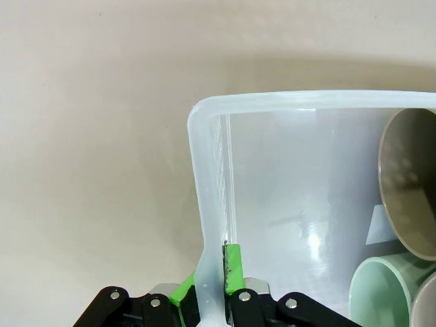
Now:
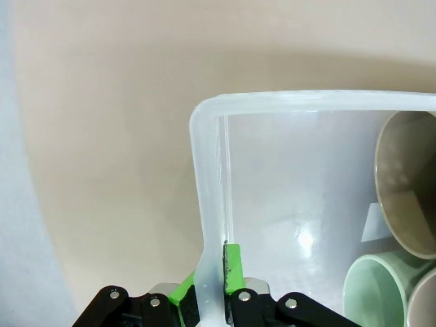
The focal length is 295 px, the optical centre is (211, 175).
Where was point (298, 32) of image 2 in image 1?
[1, 106]
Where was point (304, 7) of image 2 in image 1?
[0, 86]
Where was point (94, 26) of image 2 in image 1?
out of view
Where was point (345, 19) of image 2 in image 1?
[23, 85]
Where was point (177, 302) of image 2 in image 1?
on the gripper
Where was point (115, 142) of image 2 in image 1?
out of view
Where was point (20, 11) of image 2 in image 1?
out of view
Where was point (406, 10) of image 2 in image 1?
[67, 52]
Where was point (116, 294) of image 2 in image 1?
on the gripper
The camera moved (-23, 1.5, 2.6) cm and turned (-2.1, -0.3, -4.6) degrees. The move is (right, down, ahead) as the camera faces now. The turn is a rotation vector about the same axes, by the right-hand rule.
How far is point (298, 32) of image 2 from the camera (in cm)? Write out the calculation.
In image 1: (1, 106)
Lens distortion: too large to triangulate
Depth ≈ 17.5 cm
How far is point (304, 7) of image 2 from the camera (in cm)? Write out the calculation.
In image 1: (0, 86)
Lens distortion: too large to triangulate
Depth ≈ 16.6 cm
